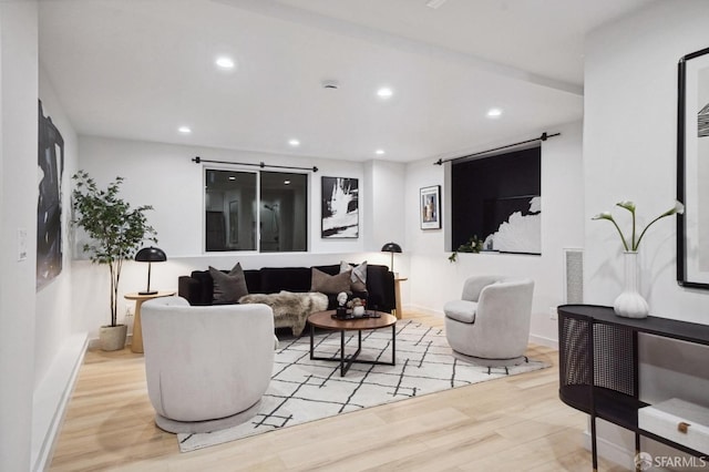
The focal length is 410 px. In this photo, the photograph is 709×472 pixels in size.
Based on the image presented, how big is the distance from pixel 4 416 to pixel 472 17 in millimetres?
2937

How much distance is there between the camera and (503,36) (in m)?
2.66

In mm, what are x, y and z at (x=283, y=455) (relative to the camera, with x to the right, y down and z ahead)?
(-411, 1264, 2375)

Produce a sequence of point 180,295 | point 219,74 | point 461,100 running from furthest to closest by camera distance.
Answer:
point 180,295, point 461,100, point 219,74

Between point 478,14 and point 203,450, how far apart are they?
3017 millimetres

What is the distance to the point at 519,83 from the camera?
3.32 meters

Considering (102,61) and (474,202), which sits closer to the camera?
(102,61)

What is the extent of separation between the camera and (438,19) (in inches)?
97.0

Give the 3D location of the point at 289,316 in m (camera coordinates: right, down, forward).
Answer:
(-0.77, 0.96, 4.93)

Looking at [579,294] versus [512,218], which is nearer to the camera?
[579,294]

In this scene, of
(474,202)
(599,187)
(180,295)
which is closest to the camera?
(599,187)

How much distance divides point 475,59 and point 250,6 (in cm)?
162

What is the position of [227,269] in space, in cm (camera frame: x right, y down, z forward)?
(-174, 46, 566)

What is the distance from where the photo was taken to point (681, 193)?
2.10 m

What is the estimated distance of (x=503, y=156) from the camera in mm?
5672

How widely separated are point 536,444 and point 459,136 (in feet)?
12.1

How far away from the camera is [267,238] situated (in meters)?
6.25

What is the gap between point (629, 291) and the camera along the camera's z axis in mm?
2197

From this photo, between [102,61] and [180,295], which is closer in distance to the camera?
[102,61]

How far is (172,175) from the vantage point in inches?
217

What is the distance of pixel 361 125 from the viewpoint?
15.3 feet

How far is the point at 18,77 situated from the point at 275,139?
3.66 meters

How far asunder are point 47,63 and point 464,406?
12.8 feet
